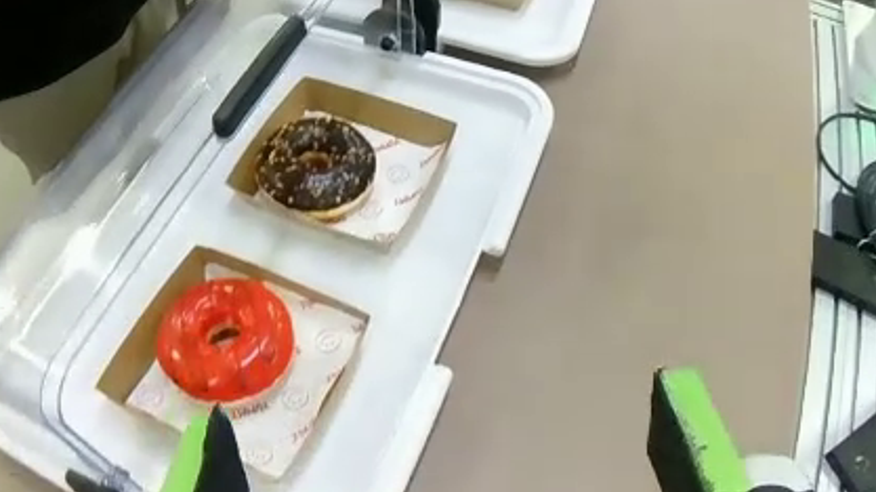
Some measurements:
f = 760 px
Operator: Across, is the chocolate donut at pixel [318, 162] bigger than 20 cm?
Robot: no
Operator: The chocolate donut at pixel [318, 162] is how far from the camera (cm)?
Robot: The depth is 58.7 cm.
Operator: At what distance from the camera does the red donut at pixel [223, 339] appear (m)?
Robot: It's 0.492 m away.
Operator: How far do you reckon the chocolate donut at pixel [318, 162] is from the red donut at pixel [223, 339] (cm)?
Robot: roughly 16.3 cm
